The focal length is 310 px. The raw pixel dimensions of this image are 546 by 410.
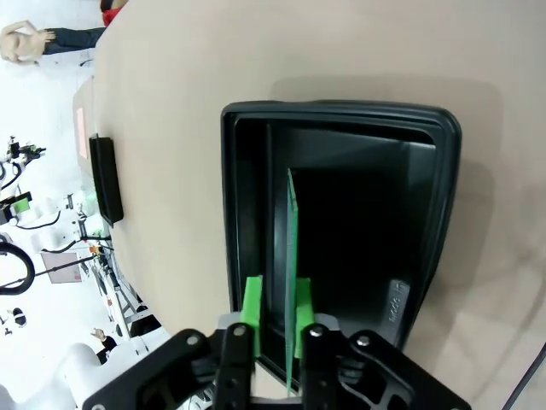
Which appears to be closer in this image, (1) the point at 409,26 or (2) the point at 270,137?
(1) the point at 409,26

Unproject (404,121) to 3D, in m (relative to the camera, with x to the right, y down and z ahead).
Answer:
(0.049, -0.034, 0.103)

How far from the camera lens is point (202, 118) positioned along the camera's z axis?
26.1 centimetres

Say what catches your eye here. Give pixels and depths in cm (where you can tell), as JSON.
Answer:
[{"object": "tray", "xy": [340, 109], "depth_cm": 11.9}, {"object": "board", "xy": [290, 248]}]

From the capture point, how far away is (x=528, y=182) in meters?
0.092

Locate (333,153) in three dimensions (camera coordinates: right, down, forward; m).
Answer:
(0.033, -0.033, 0.164)

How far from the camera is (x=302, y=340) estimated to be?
101mm

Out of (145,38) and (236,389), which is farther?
(145,38)

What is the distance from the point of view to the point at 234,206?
0.198 meters

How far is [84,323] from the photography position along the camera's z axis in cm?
269.9

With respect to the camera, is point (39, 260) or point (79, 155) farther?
point (39, 260)

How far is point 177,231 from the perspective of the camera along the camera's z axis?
36.3 cm

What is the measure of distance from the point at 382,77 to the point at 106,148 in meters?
0.530

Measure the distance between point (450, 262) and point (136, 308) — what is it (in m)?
2.191

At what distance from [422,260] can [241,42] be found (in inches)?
7.44

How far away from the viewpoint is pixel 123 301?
74.03 inches

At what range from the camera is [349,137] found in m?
0.153

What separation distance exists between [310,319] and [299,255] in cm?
8.6
